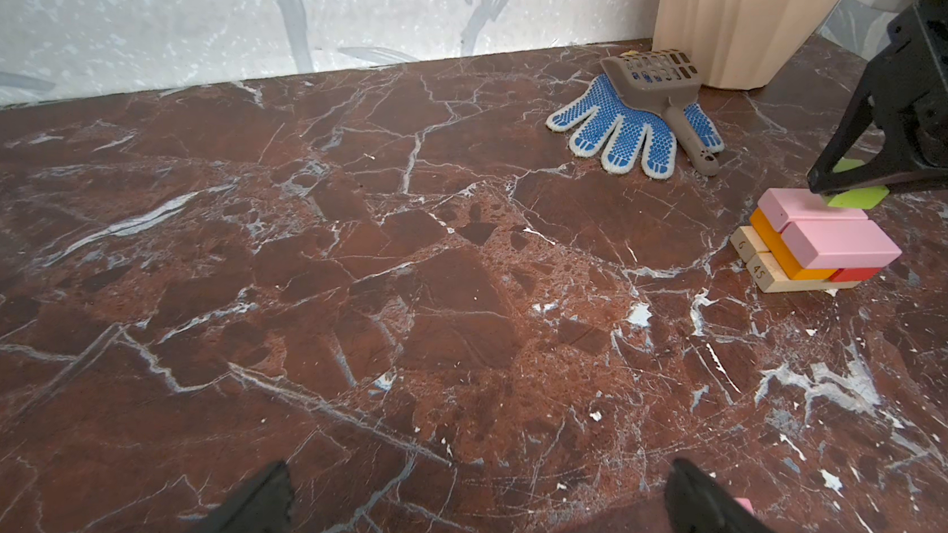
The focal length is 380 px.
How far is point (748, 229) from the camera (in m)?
0.298
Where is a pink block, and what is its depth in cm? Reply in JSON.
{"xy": [824, 245], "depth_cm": 24.9}
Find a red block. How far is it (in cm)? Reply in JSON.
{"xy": [850, 273], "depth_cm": 26.4}
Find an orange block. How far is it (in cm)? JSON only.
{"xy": [760, 224], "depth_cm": 29.2}
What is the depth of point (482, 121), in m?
0.390
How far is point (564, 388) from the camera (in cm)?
22.8
